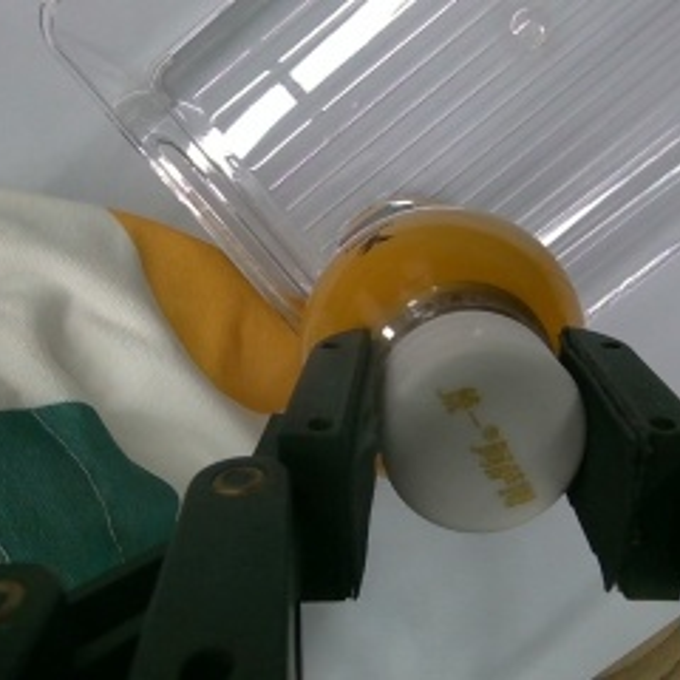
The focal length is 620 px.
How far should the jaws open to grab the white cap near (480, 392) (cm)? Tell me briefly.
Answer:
The white cap near (480, 392) is approximately 2.9 cm in width.
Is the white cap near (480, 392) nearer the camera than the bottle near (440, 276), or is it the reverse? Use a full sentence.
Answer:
Looking at the white cap near (480, 392) and the bottle near (440, 276), what sits nearer the lens is the white cap.
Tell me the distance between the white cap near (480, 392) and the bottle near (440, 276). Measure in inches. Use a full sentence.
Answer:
The straight-line distance between the white cap near (480, 392) and the bottle near (440, 276) is 1.3 in.
